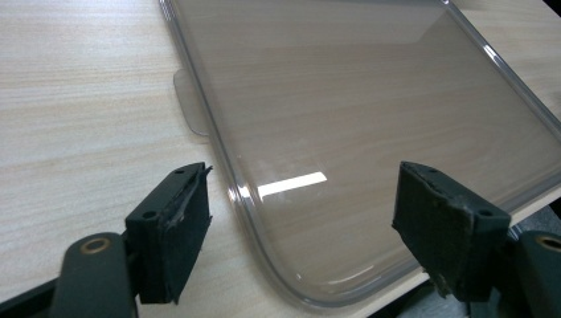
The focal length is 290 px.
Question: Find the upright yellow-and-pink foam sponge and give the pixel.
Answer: This photo doesn't show any upright yellow-and-pink foam sponge.

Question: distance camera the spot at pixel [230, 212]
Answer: The camera's distance to the spot at pixel [230, 212] comes out to 5.2 inches.

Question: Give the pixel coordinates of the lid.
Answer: [369, 119]

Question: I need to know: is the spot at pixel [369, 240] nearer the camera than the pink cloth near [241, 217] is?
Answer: I can't find the pink cloth in this picture.

